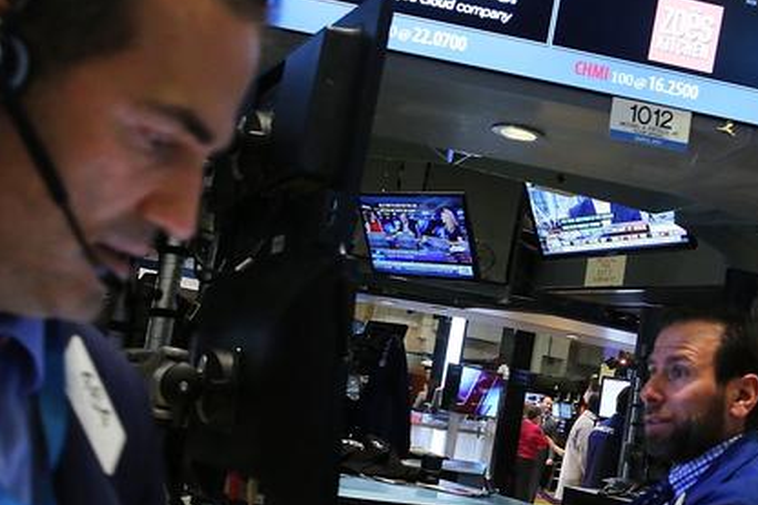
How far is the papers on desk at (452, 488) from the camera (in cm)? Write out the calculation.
Endpoints: (417, 483), (488, 495)
True span ≈ 33.5 cm
Span in pixels = sqrt((488 - 417)^2 + (495 - 483)^2) = 72 px
Focal length ≈ 960 px
Depth = focal length * true span / span in pixels = 960 * 33.5 / 72 = 446.7 cm
